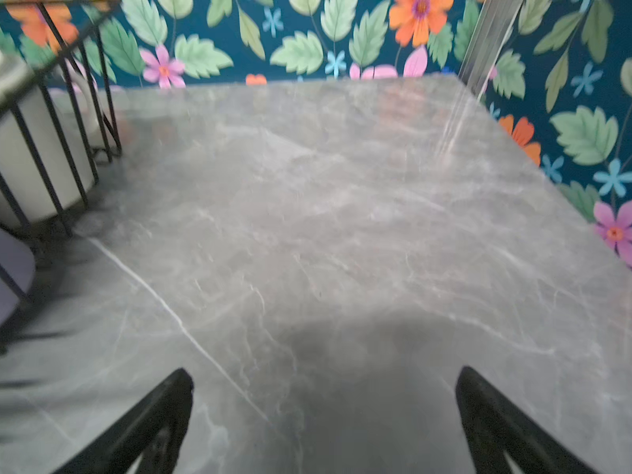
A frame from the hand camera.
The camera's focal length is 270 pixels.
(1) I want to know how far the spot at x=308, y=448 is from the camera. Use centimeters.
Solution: 13.8 cm.
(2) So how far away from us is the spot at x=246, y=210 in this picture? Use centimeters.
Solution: 23.3 cm.
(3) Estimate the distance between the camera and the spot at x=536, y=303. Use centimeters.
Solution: 18.2 cm.
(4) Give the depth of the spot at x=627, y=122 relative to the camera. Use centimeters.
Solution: 23.9 cm.
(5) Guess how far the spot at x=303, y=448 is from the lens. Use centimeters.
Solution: 13.7 cm.
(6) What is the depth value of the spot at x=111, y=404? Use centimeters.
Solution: 14.8 cm.
